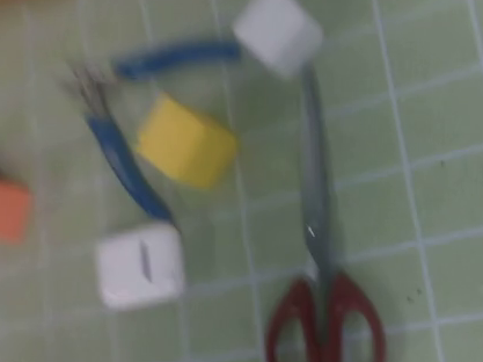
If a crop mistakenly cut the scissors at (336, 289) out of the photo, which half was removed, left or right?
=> Right.
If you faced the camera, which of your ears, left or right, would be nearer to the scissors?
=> Left.
